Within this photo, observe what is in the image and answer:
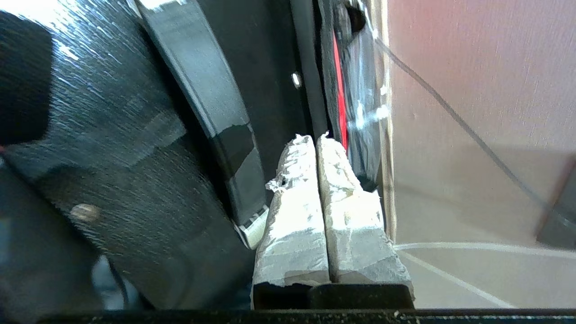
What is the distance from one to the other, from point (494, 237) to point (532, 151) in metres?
0.19

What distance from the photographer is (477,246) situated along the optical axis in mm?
534

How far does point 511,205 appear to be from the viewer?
1.435 feet

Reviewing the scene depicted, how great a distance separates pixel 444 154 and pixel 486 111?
10.3cm

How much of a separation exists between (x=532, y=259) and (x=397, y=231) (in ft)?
0.86

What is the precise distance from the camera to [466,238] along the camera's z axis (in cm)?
54.2

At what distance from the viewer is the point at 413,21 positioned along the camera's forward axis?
0.38 metres

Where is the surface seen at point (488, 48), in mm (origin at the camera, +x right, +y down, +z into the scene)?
(237, -137, 341)

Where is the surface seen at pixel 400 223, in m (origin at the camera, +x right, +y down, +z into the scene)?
(0.254, 0.138, 0.660)

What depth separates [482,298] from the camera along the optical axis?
1.935 feet

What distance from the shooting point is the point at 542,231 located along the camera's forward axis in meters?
0.42

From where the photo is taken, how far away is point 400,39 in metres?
0.41

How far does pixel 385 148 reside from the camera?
55.6 cm

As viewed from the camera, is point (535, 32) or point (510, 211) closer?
point (535, 32)

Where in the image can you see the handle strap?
(212,99)

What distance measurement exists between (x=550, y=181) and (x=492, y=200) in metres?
0.09

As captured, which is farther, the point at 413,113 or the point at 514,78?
the point at 413,113
